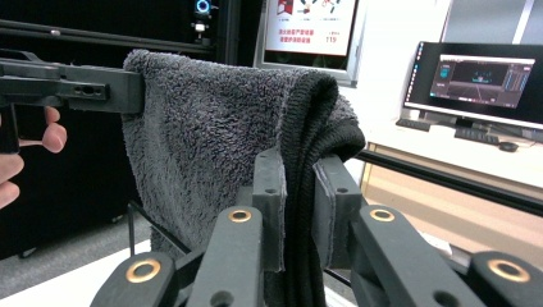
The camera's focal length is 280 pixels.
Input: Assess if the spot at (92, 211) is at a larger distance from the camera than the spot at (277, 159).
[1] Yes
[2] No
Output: [1] Yes
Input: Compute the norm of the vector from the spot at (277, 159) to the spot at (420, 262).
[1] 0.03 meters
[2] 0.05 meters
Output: [2] 0.05 meters
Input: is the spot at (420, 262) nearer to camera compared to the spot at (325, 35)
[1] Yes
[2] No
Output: [1] Yes
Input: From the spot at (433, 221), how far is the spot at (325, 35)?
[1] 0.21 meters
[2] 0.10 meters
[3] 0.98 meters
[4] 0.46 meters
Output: [3] 0.98 meters
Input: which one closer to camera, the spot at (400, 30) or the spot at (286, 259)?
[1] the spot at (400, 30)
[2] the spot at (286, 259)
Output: [2] the spot at (286, 259)
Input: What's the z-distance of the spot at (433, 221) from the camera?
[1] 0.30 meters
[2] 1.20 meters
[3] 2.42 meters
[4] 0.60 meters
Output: [2] 1.20 meters
